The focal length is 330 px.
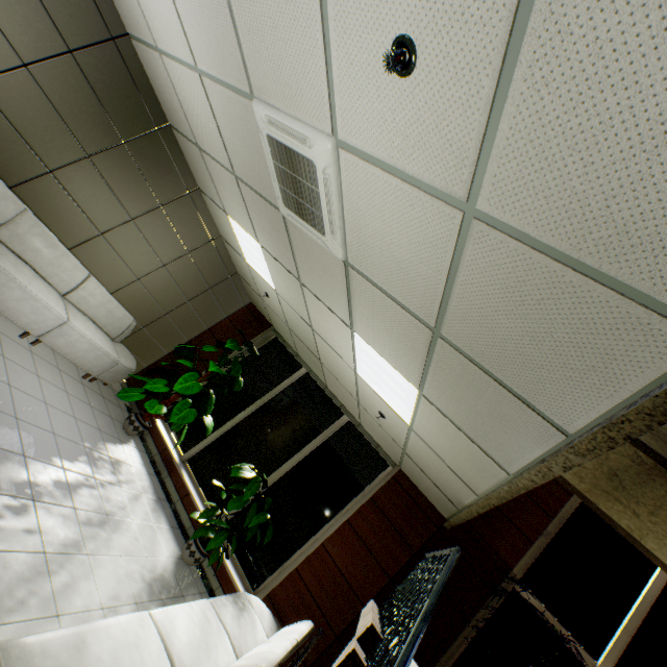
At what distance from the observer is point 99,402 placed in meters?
5.53

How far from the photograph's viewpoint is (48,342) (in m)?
4.81

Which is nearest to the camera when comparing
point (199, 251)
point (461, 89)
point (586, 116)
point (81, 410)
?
point (586, 116)

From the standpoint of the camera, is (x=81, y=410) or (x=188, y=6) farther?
(x=81, y=410)

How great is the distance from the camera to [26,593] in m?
2.36

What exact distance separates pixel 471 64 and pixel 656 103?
1.95 feet

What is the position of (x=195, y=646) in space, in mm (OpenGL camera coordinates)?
(-1040, -2359, -2512)

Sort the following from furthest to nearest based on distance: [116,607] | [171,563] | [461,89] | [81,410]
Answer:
[81,410]
[171,563]
[116,607]
[461,89]

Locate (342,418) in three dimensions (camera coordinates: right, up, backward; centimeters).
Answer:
(17, -162, -636)

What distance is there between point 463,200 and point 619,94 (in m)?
0.65

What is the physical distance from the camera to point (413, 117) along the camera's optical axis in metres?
1.52

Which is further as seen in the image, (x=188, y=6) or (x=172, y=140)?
(x=172, y=140)

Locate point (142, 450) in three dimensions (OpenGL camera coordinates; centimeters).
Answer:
(-335, -205, -584)

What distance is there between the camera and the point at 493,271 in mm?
1654

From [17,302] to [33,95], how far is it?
8.07 feet

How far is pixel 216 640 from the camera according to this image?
2811 millimetres

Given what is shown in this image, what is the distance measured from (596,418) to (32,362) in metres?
6.02

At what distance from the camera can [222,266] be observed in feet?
22.8

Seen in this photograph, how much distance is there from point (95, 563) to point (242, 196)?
4.12 metres

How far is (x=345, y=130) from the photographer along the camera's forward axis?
1.93m

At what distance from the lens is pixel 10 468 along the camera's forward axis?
2.96 metres

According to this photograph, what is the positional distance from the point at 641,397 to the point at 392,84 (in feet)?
5.68
